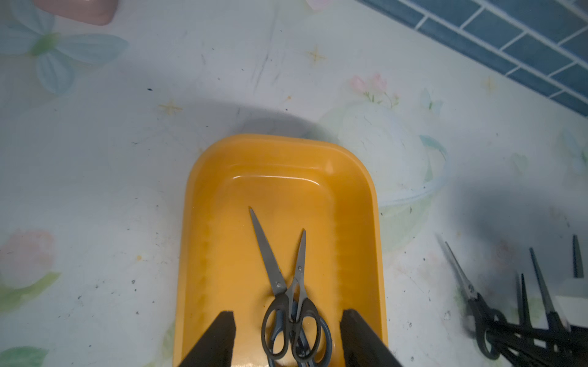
range to the pink case at [95, 12] = 0.205 meters
gripper advance to level with the scissors at [292, 310] = 0.072 meters
the scissors at [292, 310] side-to-side offset = 0.004 meters right
the pink case at [95, 12] left-right relation to gripper = left
